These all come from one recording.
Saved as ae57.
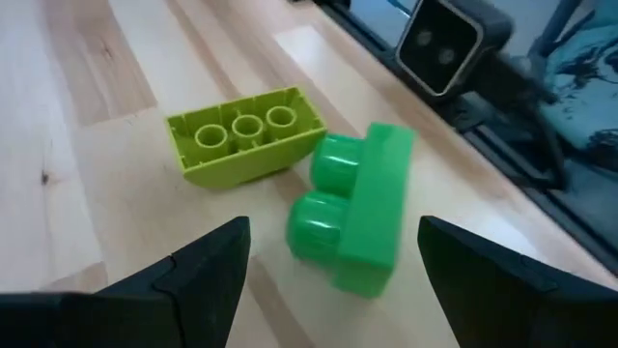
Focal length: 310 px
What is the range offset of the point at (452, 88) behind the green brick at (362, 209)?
0.067 m
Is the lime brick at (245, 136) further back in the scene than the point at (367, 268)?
Yes
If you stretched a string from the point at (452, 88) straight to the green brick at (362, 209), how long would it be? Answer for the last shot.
0.110 m
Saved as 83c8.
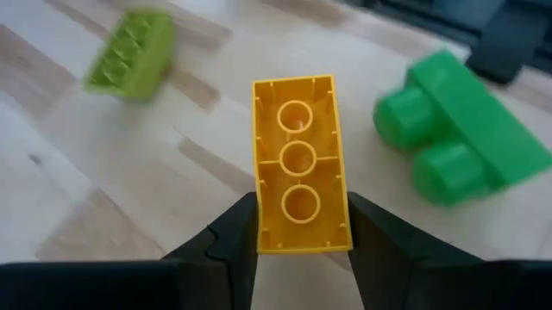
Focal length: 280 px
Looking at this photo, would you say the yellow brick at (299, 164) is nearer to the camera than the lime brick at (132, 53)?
Yes
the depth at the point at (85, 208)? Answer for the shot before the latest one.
0.130 m
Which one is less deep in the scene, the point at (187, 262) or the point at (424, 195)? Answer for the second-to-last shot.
The point at (187, 262)
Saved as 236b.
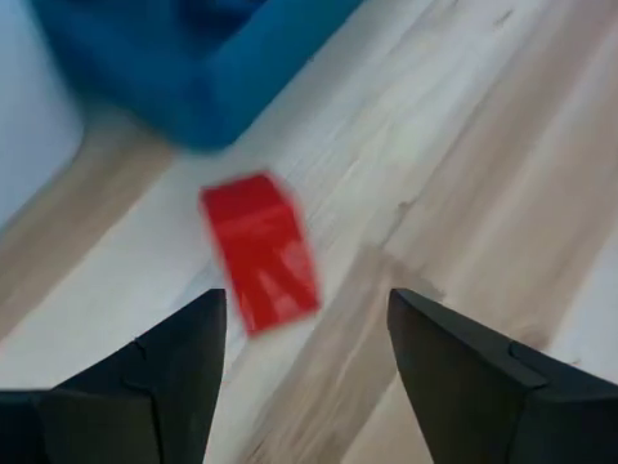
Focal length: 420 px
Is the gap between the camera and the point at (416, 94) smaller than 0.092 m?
No
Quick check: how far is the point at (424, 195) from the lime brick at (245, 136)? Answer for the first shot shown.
0.091 m
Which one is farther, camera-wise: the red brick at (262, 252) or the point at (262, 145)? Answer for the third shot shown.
The point at (262, 145)
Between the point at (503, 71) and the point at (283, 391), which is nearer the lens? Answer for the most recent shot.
The point at (283, 391)
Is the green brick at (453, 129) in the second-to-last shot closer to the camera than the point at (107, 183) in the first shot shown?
Yes
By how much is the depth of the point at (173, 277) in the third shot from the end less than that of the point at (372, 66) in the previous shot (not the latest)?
0.100 m
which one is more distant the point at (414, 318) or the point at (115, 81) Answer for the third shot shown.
The point at (115, 81)
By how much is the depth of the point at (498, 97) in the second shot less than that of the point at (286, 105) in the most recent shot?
0.061 m
